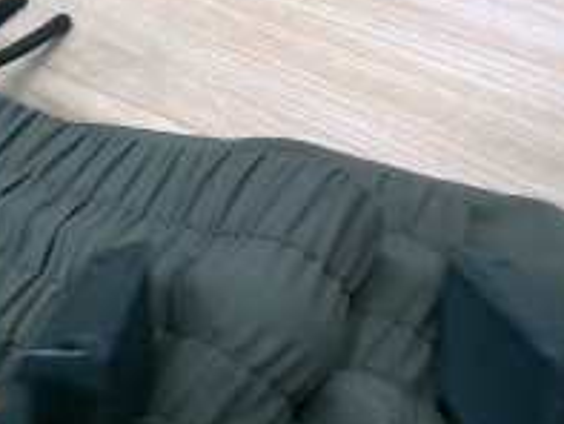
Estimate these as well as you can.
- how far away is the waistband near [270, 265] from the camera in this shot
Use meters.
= 0.103
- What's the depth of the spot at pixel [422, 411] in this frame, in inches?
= 3.8
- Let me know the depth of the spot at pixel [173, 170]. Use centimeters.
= 13.6
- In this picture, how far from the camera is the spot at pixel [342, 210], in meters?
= 0.111
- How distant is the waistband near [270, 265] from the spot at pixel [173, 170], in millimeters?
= 43
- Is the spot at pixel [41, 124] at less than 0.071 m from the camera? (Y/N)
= N
